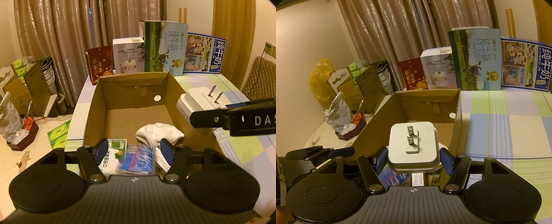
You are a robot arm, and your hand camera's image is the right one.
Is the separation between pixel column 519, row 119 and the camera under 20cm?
no
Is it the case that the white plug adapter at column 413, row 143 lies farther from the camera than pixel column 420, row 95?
no
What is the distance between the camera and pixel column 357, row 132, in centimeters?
98.0cm
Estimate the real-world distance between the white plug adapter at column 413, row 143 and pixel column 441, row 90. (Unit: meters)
0.263m
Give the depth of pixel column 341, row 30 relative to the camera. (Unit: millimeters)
1461mm
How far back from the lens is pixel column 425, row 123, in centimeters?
14.5cm
